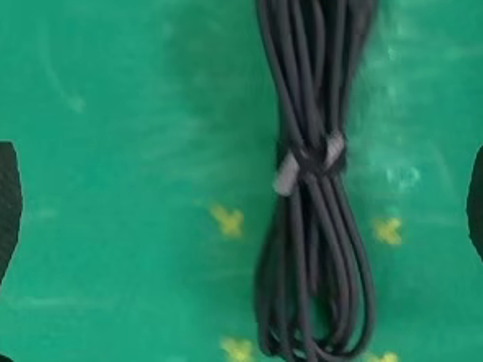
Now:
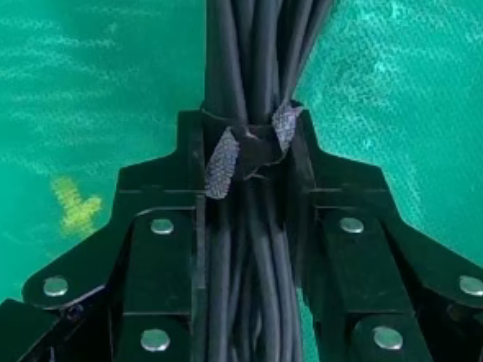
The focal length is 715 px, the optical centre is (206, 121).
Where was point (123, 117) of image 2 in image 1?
[240, 159]
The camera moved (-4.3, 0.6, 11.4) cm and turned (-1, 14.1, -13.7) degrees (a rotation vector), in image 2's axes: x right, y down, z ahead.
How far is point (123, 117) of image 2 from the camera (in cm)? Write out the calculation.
In image 1: (240, 159)
Lens distortion: small
Without the rotation = (240, 159) rotated by (1, -14.1, 13.7) degrees = (55, 133)
Disparity in x = 55 - 123 = -68 px
Pixels from centre = 55 - 206 = -151 px
Depth = (focal length × move right - pixels from centre × move ahead) / disparity = (715 × (-4.3) - (-151) × 11.4) / (-68) = (-3074.5 - (-1721.4)) / (-68) = -1353.1 / (-68) = 19.9 cm
